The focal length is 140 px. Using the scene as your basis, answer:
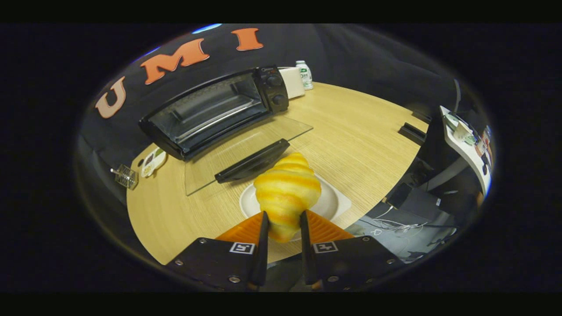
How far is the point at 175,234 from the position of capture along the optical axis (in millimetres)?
196

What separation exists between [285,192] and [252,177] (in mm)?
160

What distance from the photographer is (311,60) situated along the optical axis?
83.6 centimetres

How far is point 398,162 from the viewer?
0.254 metres

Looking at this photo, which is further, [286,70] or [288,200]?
[286,70]

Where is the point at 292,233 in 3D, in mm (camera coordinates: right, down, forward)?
(8, 78, 126)

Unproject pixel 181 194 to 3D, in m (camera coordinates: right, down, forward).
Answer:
(-0.242, 0.083, 0.269)

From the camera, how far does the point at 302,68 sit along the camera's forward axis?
0.489m

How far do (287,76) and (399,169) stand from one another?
0.463 m

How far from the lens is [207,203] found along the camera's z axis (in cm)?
24.5

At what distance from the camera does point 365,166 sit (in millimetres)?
257

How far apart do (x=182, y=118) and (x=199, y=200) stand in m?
0.370

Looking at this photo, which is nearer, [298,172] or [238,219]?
[298,172]

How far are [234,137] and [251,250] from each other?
35.9cm

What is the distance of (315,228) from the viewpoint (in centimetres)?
10.0

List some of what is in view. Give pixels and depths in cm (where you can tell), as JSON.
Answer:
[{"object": "floor", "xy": [395, 228]}, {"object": "white desk", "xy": [465, 149]}, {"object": "small white bottle", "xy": [304, 74]}, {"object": "croissant", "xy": [287, 191], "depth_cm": 13.0}, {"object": "long black handle", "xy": [252, 161], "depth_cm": 23.5}, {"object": "small white dish", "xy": [153, 161]}]

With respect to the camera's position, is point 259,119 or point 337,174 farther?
point 259,119

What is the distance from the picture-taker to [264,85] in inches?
12.05
